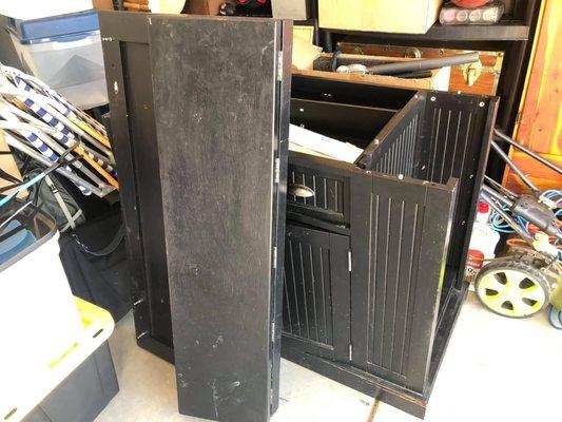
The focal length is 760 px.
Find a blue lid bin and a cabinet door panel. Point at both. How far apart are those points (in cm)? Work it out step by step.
Blue lid bin: pixel (63, 55), depth ≈ 290.3 cm
Cabinet door panel: pixel (398, 274), depth ≈ 224.1 cm
Difference across the image ≈ 142.0 cm
Depth difference = 290.3 - 224.1 = 66.2 cm
Straight-line distance = √(difference across the image² + depth difference²) = √(142.0² + 66.2²) = 156.7 cm
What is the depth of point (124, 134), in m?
2.33
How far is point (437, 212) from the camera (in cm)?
210.9
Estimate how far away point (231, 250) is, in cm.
214.9
